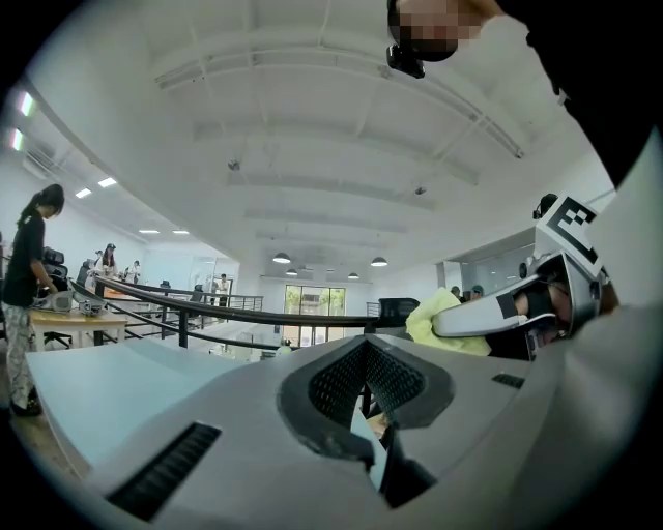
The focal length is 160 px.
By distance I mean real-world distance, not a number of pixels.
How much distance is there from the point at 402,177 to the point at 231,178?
4.005 m

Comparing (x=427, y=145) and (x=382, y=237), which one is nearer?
(x=427, y=145)

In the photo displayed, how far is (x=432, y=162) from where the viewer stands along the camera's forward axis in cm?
252.7

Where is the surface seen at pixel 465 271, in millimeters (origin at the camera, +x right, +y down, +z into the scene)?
(4478, 365, 4081)

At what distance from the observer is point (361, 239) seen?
5.810m

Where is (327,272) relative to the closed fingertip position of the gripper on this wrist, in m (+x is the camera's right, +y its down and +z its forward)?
(-0.020, 0.473, 6.528)

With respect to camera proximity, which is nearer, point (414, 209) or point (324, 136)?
point (324, 136)

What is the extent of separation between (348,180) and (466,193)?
313.1 centimetres

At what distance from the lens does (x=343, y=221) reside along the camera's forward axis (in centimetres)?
486.0

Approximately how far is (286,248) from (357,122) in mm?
5050

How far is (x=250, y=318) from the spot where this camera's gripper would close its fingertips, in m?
1.058

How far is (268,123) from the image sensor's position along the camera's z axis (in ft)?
6.481

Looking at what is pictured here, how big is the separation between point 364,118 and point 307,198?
7.927 ft

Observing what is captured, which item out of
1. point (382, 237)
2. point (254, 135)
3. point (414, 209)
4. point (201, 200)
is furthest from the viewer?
point (382, 237)

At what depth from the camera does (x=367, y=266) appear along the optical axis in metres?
6.705

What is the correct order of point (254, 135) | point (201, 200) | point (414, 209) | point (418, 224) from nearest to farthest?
point (254, 135), point (201, 200), point (414, 209), point (418, 224)

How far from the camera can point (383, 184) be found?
344.7cm

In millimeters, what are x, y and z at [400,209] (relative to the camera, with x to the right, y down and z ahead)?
(2118, -1499, 4190)

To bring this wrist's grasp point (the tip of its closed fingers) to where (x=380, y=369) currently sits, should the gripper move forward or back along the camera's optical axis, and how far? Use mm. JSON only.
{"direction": "back", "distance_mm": 32}

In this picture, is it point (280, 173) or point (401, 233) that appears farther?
point (401, 233)

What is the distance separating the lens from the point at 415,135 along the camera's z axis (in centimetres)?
205.2

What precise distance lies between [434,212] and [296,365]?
540.0 centimetres

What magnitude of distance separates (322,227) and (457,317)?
16.941 ft

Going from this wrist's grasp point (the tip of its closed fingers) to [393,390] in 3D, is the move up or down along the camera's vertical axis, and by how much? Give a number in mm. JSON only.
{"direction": "down", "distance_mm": 18}

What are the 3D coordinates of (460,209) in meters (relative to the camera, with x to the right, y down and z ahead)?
(3.647, -1.409, 3.404)

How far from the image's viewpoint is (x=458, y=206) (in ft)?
11.347

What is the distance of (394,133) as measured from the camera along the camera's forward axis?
2.106 m
